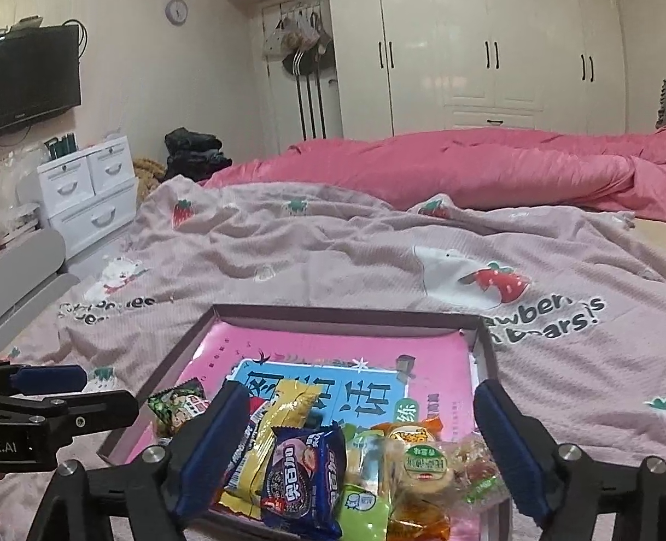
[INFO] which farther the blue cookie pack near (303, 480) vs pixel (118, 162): pixel (118, 162)
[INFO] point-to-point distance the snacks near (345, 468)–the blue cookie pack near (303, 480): 2.9 cm
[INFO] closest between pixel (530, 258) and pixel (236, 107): pixel (530, 258)
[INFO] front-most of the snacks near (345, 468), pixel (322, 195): the snacks near (345, 468)
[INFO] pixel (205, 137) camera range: 203.8 cm
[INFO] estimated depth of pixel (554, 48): 170.5 cm
